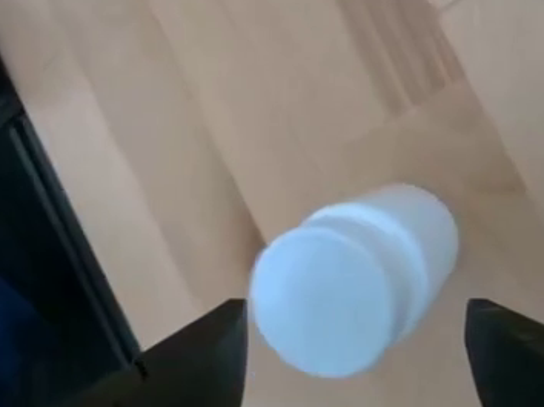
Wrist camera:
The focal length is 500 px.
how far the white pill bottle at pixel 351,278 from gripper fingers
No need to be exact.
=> 1cm
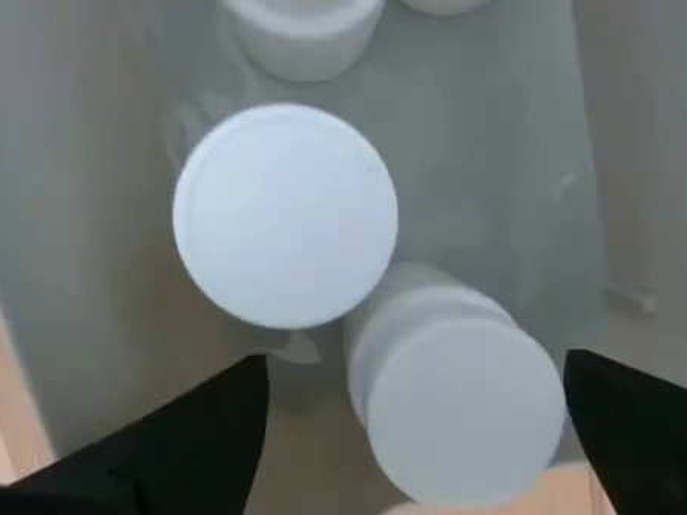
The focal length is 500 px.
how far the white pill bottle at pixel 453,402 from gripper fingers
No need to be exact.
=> 3cm
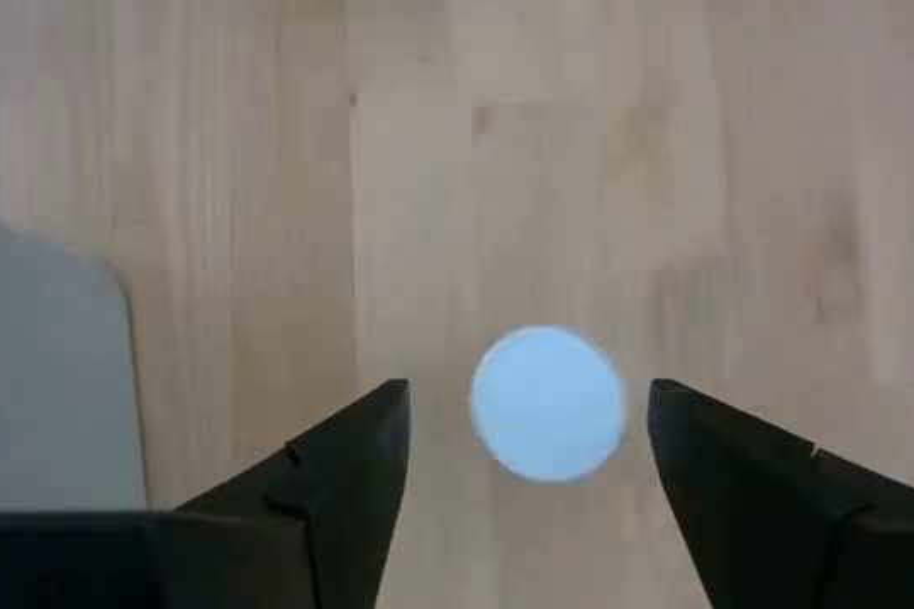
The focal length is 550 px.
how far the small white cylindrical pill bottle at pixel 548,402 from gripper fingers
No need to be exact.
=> 2cm
